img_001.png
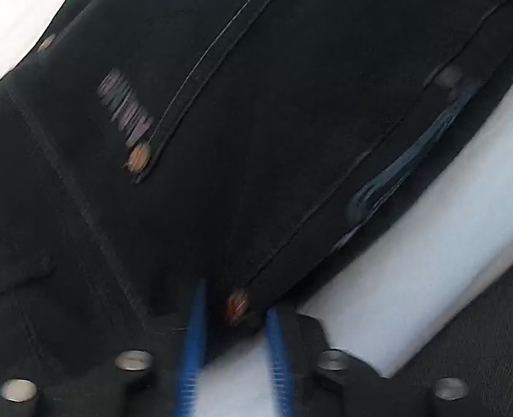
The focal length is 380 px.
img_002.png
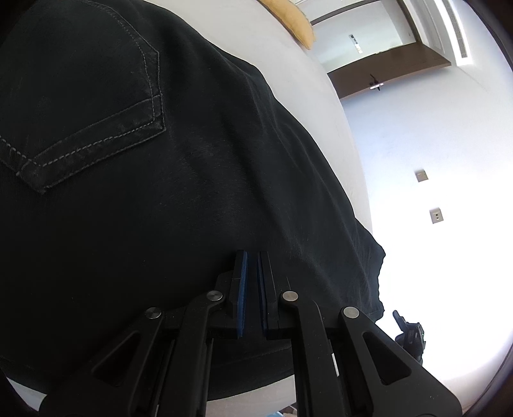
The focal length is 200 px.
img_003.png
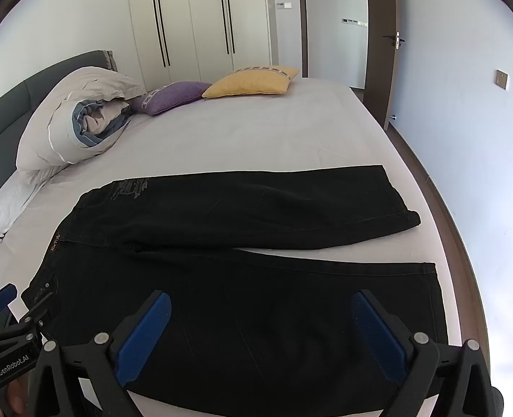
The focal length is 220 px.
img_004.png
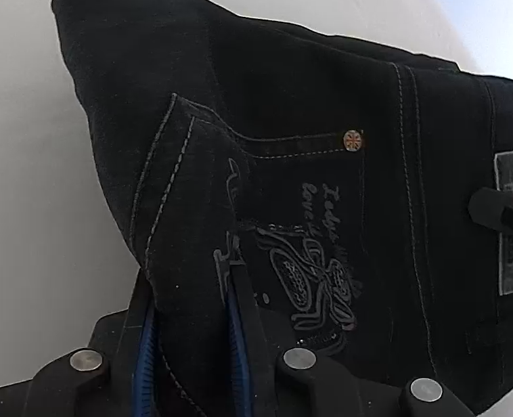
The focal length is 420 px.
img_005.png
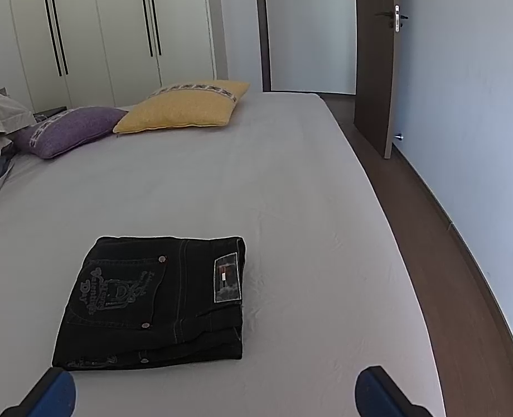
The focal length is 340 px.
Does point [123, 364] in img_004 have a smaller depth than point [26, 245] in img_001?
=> yes
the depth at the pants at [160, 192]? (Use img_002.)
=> around 3.8in
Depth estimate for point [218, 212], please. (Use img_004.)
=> around 4.0in
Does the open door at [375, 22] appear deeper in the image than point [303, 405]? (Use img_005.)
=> yes
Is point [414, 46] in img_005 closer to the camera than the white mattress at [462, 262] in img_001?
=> no
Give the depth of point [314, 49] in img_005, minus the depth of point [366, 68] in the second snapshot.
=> 64.0in
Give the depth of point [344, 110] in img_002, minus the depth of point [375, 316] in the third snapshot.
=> 69.5in
